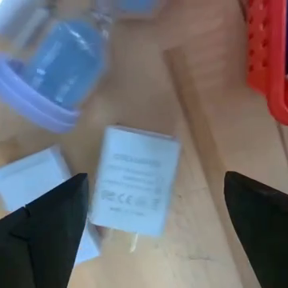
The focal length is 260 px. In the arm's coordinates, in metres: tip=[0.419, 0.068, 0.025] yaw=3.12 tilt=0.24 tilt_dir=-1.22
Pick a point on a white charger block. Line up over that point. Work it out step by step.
White charger block: at (133, 192)
Spot straight below the gripper: (162, 178)
Gap right in the picture ≈ -0.014 m
Gap up in the picture ≈ -0.007 m
Picture right, in the arm's axes = (cos(yaw), sin(yaw)) = (cos(3.12), sin(3.12)) = (-1.000, 0.022)
Picture up, in the arm's axes = (-sin(yaw), cos(yaw)) = (-0.022, -1.000)
Move = gap right × picture right + gap up × picture up = -0.014 × (-1.000, 0.022) + (-0.007) × (-0.022, -1.000) = (0.014, 0.007) m
Goal = tip + move = (0.419, 0.068) + (0.014, 0.007) = (0.433, 0.075) m
Distance to move = √(0.014² + 0.007²) = 0.016 m
Lined up already (within 0.02 m)? 0.016 < 0.02, so yes
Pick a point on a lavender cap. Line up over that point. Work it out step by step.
Lavender cap: at (30, 98)
Spot straight below the gripper: (162, 178)
Gap right in the picture ≈ -0.051 m
Gap up in the picture ≈ 0.036 m
Picture right, in the arm's axes = (cos(yaw), sin(yaw)) = (cos(3.12), sin(3.12)) = (-1.000, 0.022)
Picture up, in the arm's axes = (-sin(yaw), cos(yaw)) = (-0.022, -1.000)
Move = gap right × picture right + gap up × picture up = -0.051 × (-1.000, 0.022) + 0.036 × (-0.022, -1.000) = (0.050, -0.037) m
Goal = tip + move = (0.419, 0.068) + (0.050, -0.037) = (0.469, 0.031) m
Distance to move = √(0.050² + (-0.037)²) = 0.062 m
Lined up already (within 0.02 m)? 0.062 ≥ 0.02, so no
